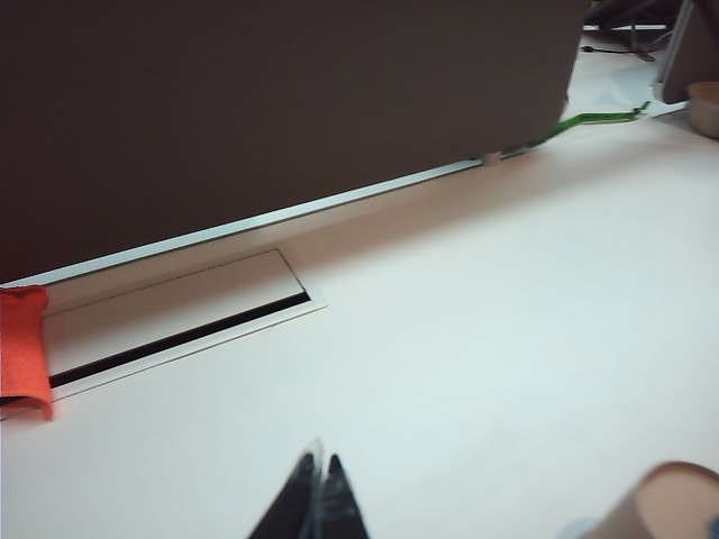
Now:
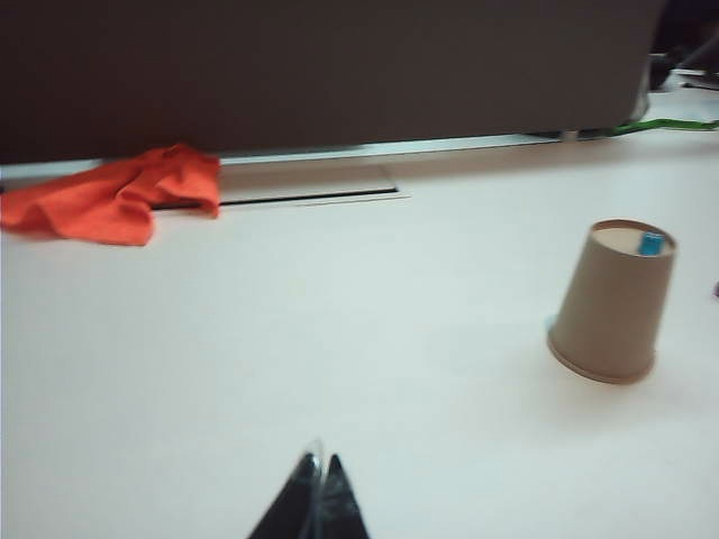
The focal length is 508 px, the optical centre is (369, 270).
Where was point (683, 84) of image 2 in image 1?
[583, 48]
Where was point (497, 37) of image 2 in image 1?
[401, 64]
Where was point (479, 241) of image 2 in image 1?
[436, 389]
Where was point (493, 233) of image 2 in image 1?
[450, 365]
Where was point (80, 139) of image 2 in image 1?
out of view
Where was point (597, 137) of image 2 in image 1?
[519, 151]
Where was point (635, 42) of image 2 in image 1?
[559, 43]
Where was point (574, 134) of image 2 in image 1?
[496, 155]
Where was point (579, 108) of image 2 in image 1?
[502, 128]
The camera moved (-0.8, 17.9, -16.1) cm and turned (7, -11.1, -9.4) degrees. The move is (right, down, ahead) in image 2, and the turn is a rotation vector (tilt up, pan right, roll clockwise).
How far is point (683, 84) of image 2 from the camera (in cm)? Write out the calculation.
Same point in image 1: (583, 48)
Lens distortion: small
With the camera's turn undone = (583, 48) rotated by (-7, 11.1, 9.4) degrees = (730, 146)
Disparity in y = 146 − 84 = 62 px
Pixels from centre = 146 − 270 = -124 px
Depth = (focal length × move down − pixels from centre × move ahead) / disparity = (508 × 17.9 − (-124) × (-16.1)) / 62 = (9093.2 − 1996.4) / 62 = 7096.8 / 62 = 114.5 cm
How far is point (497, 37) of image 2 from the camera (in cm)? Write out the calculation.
Same point in image 1: (401, 64)
Lens distortion: small
With the camera's turn undone = (401, 64) rotated by (-7, 11.1, 9.4) degrees = (527, 143)
Disparity in y = 143 − 37 = 106 px
Pixels from centre = 143 − 270 = -127 px
Depth = (focal length × move down − pixels from centre × move ahead) / disparity = (508 × 17.9 − (-127) × (-16.1)) / 106 = (9093.2 − 2044.7) / 106 = 7048.5 / 106 = 66.5 cm
